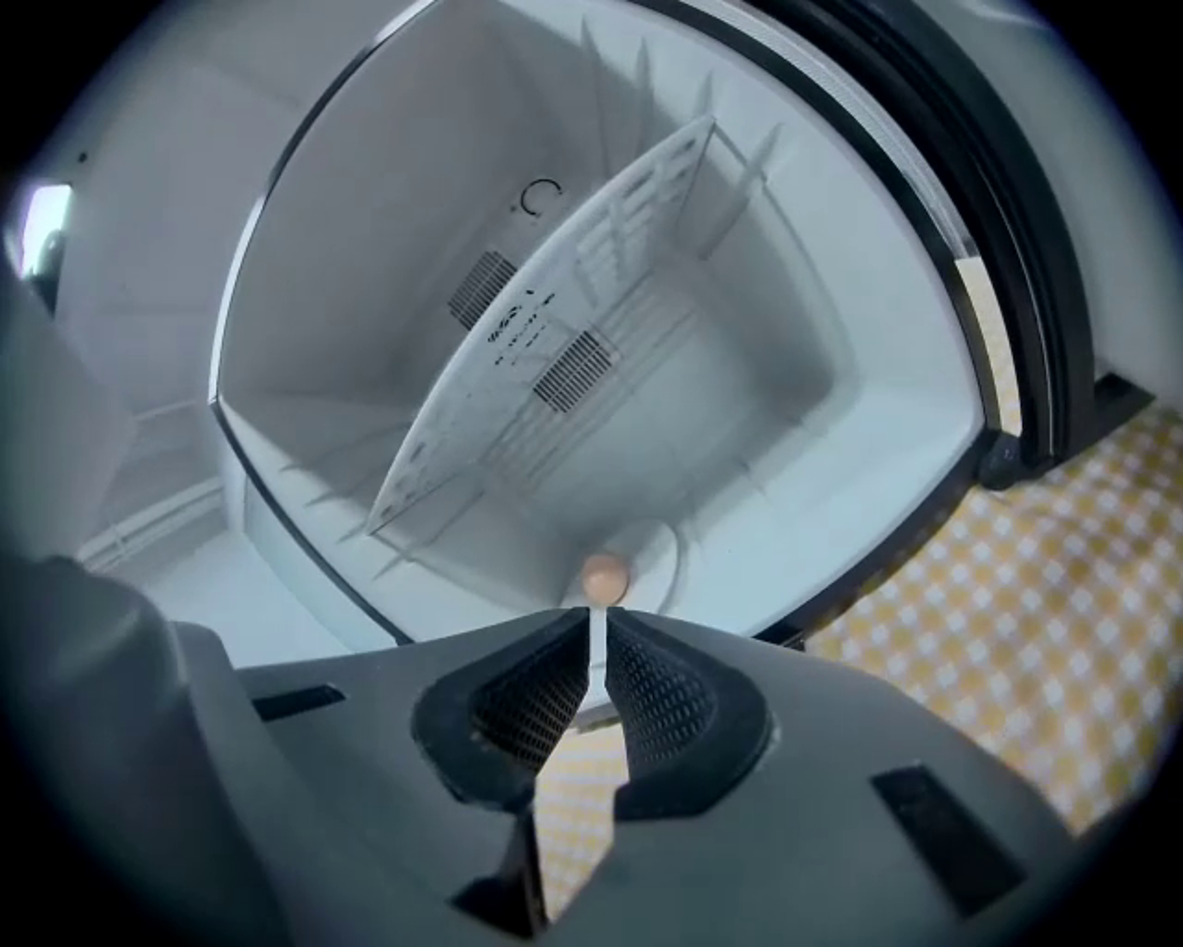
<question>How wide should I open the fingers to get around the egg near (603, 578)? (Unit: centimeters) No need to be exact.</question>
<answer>Close to 4cm.</answer>
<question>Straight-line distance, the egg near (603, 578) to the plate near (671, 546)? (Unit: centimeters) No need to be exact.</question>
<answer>roughly 6cm</answer>
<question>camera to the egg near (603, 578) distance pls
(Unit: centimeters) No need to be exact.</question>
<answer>About 23cm.</answer>
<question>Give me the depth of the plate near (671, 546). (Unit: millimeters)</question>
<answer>It's 221mm away.</answer>
